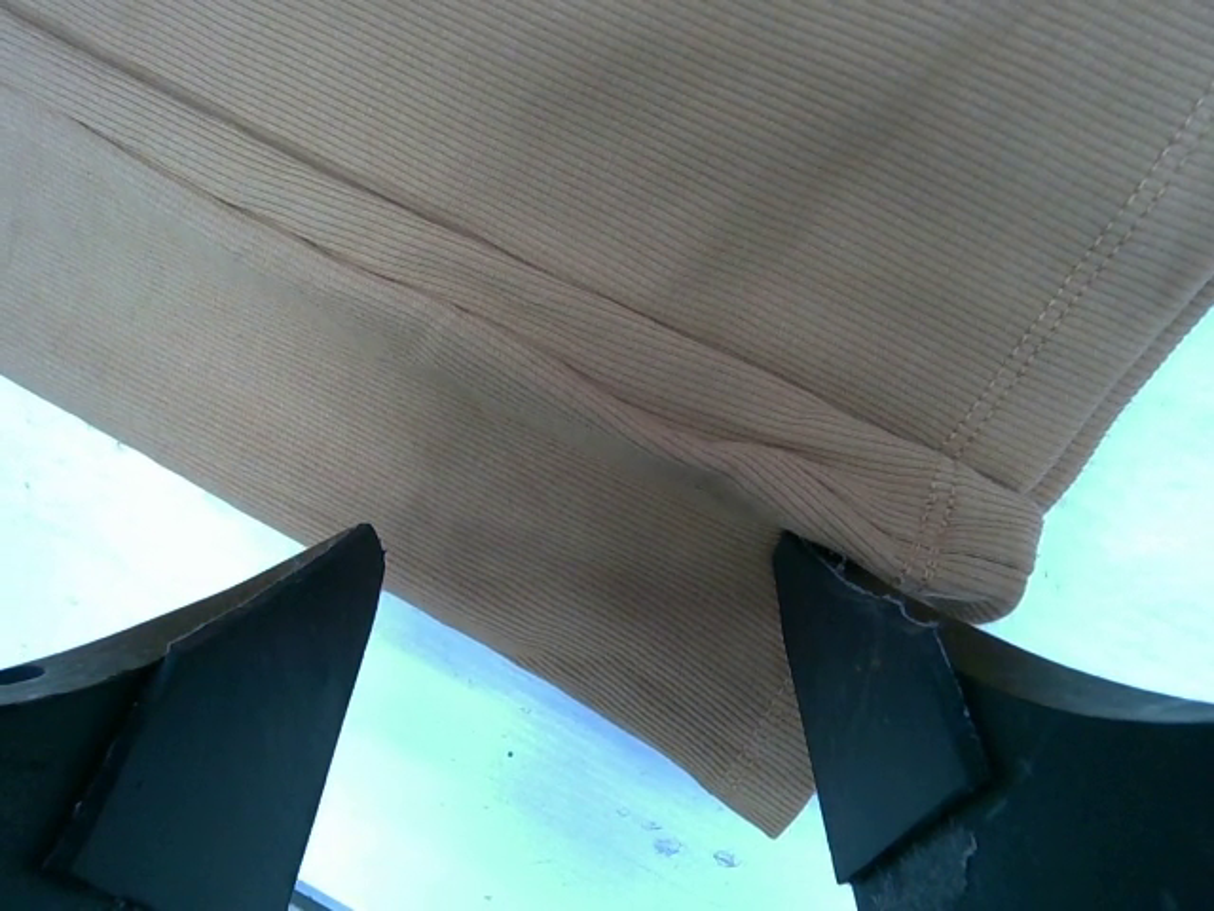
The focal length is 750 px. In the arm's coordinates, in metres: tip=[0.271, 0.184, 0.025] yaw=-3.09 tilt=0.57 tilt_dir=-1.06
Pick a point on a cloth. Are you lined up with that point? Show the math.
Cloth: at (583, 295)
Where the gripper would land: (590, 528)
Gap right in the image ≈ -0.002 m
Gap up in the image ≈ 0.048 m
Image right, in the arm's axes = (cos(yaw), sin(yaw)) = (cos(-3.09), sin(-3.09)) = (-0.999, -0.052)
Image up, in the arm's axes = (-sin(yaw), cos(yaw)) = (0.052, -0.999)
Move = gap right * image right + gap up * image up = -0.002 * (-0.999, -0.052) + 0.048 * (0.052, -0.999) = (0.004, -0.048) m
New position = tip + move = (0.271, 0.184) + (0.004, -0.048) = (0.275, 0.136) m
Distance to move = sqrt(0.004^2 + (-0.048)^2) = 0.048 m
Lined up (within 0.02 m)? 0.048 >= 0.02, so no
